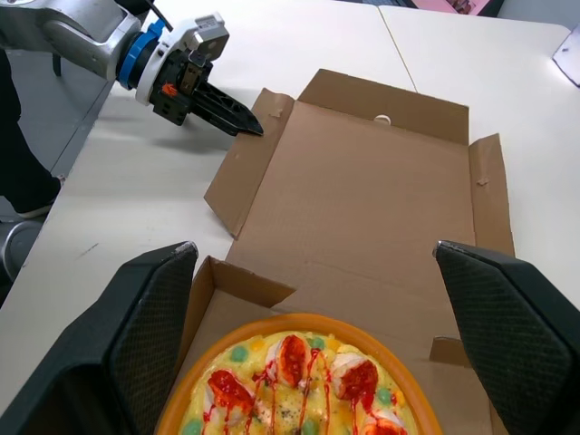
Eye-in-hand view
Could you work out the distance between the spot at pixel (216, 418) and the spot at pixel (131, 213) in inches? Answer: approx 7.1 inches
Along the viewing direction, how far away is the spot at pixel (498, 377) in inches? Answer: 2.9 inches.
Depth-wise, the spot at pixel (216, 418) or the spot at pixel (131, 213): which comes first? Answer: The spot at pixel (216, 418) is the nearer one.
